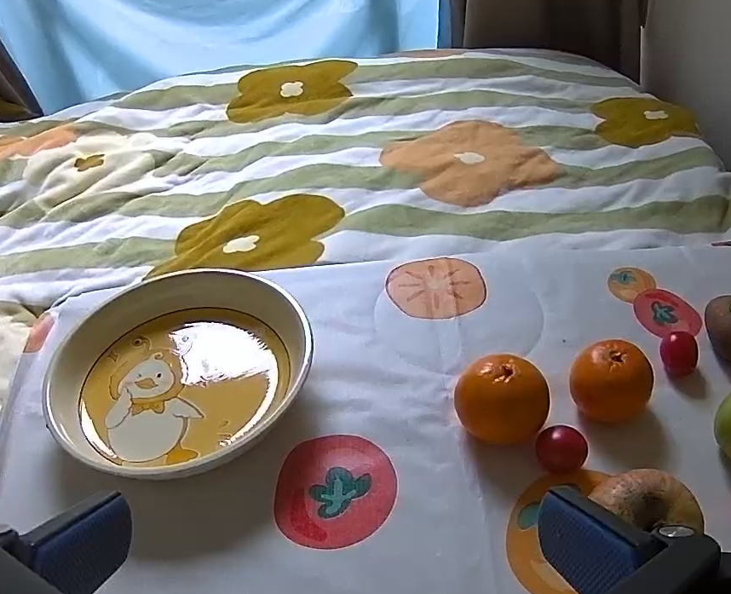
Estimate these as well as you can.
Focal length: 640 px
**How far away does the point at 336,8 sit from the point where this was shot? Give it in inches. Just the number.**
63.7

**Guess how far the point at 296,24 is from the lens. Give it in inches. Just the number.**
64.0

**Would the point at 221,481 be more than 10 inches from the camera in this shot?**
yes

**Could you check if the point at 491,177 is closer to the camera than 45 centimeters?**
no

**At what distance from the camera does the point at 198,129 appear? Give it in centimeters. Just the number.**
123.9

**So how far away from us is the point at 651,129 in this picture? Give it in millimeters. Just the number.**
1086

